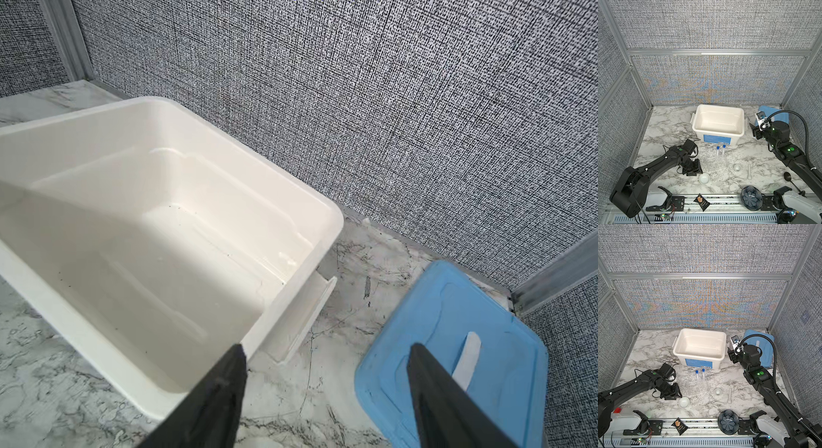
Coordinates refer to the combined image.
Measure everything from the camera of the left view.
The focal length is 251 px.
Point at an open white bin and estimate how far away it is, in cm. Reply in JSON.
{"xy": [330, 217], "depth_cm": 30.7}
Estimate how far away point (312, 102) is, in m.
0.515
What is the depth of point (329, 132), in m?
0.538
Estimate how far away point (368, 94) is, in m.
0.468
